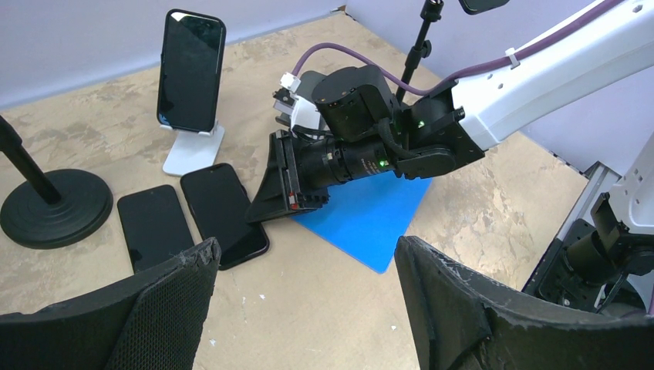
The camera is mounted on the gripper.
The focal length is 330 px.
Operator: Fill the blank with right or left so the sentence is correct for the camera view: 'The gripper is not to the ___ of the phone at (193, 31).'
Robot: Left.
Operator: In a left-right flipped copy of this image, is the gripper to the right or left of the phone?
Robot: Left.
